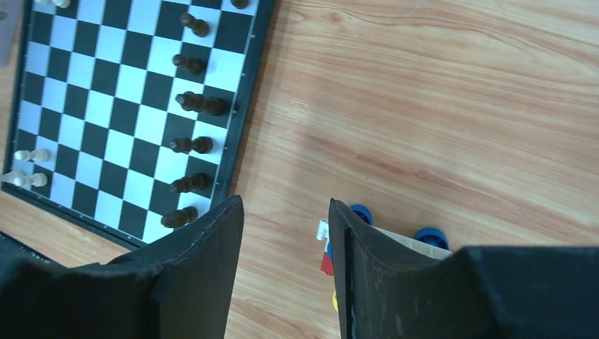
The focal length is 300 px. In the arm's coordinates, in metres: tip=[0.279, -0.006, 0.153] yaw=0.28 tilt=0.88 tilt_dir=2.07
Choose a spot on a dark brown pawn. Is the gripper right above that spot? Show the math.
Dark brown pawn: pixel (194, 24)
Going straight down, the gripper lands at: (330, 183)
Error right in the image ≈ -0.116 m
Error up in the image ≈ 0.146 m
Image right, in the arm's axes = (cos(yaw), sin(yaw)) = (cos(0.28), sin(0.28)) = (0.961, 0.276)
Image up, in the arm's axes = (-sin(yaw), cos(yaw)) = (-0.276, 0.961)
Move = error right * image right + error up * image up = -0.116 * (0.961, 0.276) + 0.146 * (-0.276, 0.961) = (-0.152, 0.108) m
New position = tip + move = (0.279, -0.006) + (-0.152, 0.108) = (0.127, 0.102) m
Length of the move = sqrt((-0.152)^2 + 0.108^2) = 0.186 m
Lined up (within 0.02 m)? 0.186 >= 0.02, so no
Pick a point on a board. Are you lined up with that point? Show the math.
Board: pixel (98, 113)
Going straight down, the gripper lands at: (330, 183)
Error right in the image ≈ -0.256 m
Error up in the image ≈ 0.076 m
Image right, in the arm's axes = (cos(yaw), sin(yaw)) = (cos(0.28), sin(0.28)) = (0.961, 0.276)
Image up, in the arm's axes = (-sin(yaw), cos(yaw)) = (-0.276, 0.961)
Move = error right * image right + error up * image up = -0.256 * (0.961, 0.276) + 0.076 * (-0.276, 0.961) = (-0.267, 0.002) m
New position = tip + move = (0.279, -0.006) + (-0.267, 0.002) = (0.012, -0.004) m
Length of the move = sqrt((-0.267)^2 + 0.002^2) = 0.267 m
Lined up (within 0.02 m)? 0.267 >= 0.02, so no
